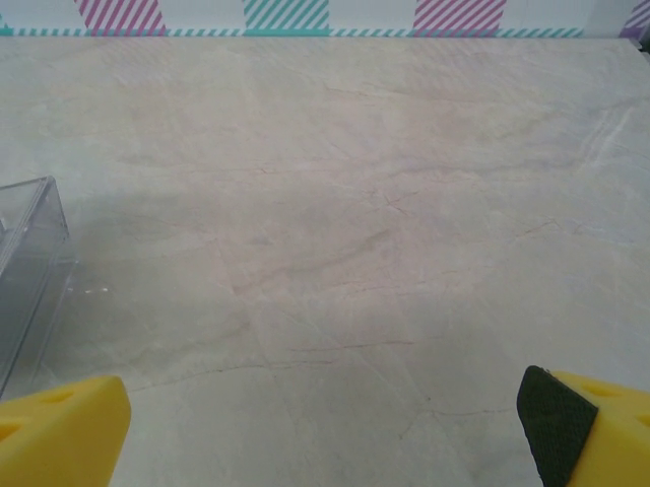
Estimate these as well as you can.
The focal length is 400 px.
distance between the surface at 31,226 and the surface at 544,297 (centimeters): 24
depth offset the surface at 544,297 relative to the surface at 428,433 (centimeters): 4
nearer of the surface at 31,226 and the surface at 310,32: surface at 31,226
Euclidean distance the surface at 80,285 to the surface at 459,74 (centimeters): 33
